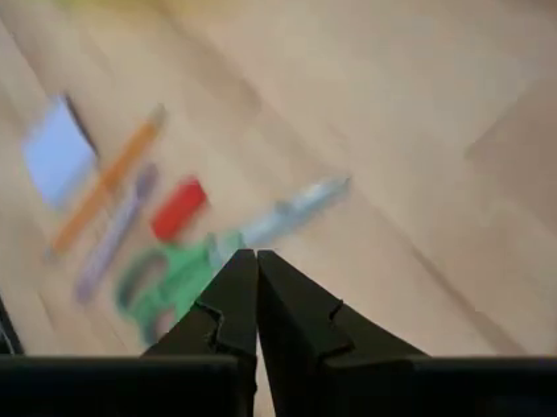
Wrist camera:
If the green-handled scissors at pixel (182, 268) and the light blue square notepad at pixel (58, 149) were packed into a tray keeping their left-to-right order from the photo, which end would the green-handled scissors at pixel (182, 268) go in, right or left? Right.
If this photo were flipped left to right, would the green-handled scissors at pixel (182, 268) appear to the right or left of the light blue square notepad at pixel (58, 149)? Left.
